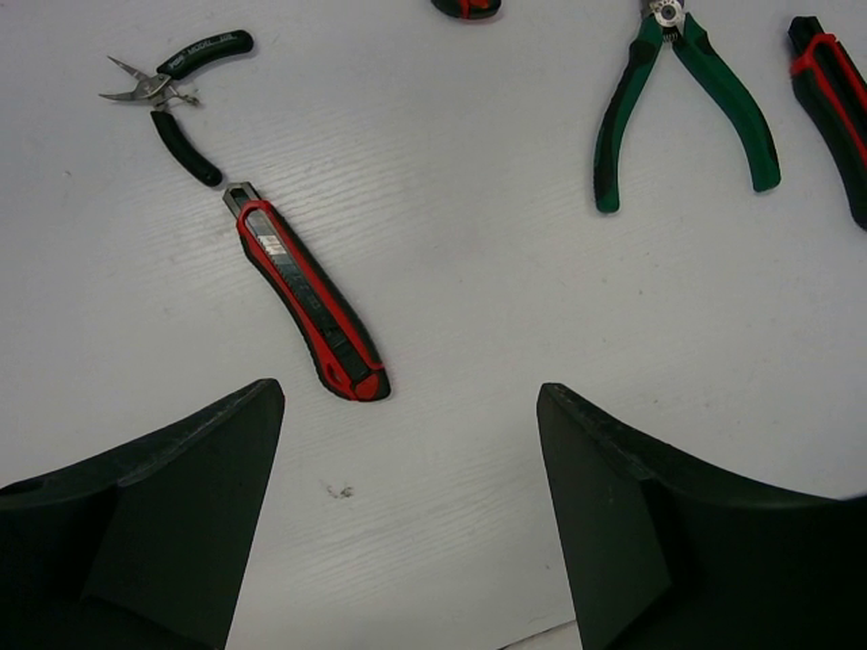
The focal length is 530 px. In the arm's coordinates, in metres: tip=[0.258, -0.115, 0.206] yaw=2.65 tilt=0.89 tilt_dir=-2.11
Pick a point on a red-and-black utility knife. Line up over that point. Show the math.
Red-and-black utility knife: pixel (350, 369)
Where the gripper would land: (402, 360)
Offset right in the image: about -0.032 m
Offset up in the image: about -0.004 m
Image right, in the arm's axes = (cos(yaw), sin(yaw)) = (cos(2.65), sin(2.65)) = (-0.882, 0.472)
Image up, in the arm's axes = (-sin(yaw), cos(yaw)) = (-0.472, -0.882)
Move = offset right * image right + offset up * image up = -0.032 * (-0.882, 0.472) + (-0.004) * (-0.472, -0.882) = (0.030, -0.012) m
Goal = tip + move = (0.258, -0.115) + (0.030, -0.012) = (0.288, -0.127) m
Length of the move = sqrt(0.030^2 + (-0.012)^2) = 0.032 m
Lined up before moving (within 0.02 m)? 0.032 >= 0.02, so no
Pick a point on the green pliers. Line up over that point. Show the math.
Green pliers: pixel (667, 23)
Where the gripper would land: (402, 360)
Offset right in the image: about 0.163 m
Offset up in the image: about 0.211 m
Image right, in the arm's axes = (cos(yaw), sin(yaw)) = (cos(2.65), sin(2.65)) = (-0.882, 0.472)
Image up, in the arm's axes = (-sin(yaw), cos(yaw)) = (-0.472, -0.882)
Move = offset right * image right + offset up * image up = 0.163 * (-0.882, 0.472) + 0.211 * (-0.472, -0.882) = (-0.243, -0.109) m
Goal = tip + move = (0.258, -0.115) + (-0.243, -0.109) = (0.015, -0.224) m
Length of the move = sqrt((-0.243)^2 + (-0.109)^2) = 0.266 m
Lined up before moving (within 0.02 m)? 0.266 >= 0.02, so no
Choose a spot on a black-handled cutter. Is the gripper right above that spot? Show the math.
Black-handled cutter: pixel (155, 88)
Where the gripper would land: (402, 360)
Offset right in the image: about -0.153 m
Offset up in the image: about 0.168 m
Image right, in the arm's axes = (cos(yaw), sin(yaw)) = (cos(2.65), sin(2.65)) = (-0.882, 0.472)
Image up, in the arm's axes = (-sin(yaw), cos(yaw)) = (-0.472, -0.882)
Move = offset right * image right + offset up * image up = -0.153 * (-0.882, 0.472) + 0.168 * (-0.472, -0.882) = (0.056, -0.220) m
Goal = tip + move = (0.258, -0.115) + (0.056, -0.220) = (0.314, -0.335) m
Length of the move = sqrt(0.056^2 + (-0.220)^2) = 0.227 m
Lined up (within 0.02 m)? 0.227 >= 0.02, so no
